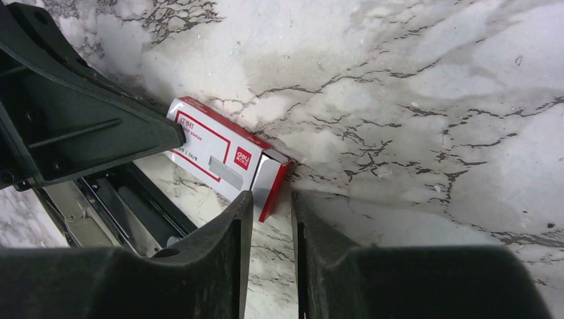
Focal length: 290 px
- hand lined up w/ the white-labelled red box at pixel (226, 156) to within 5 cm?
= yes
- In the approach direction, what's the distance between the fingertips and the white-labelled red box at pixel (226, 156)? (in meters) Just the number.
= 0.023
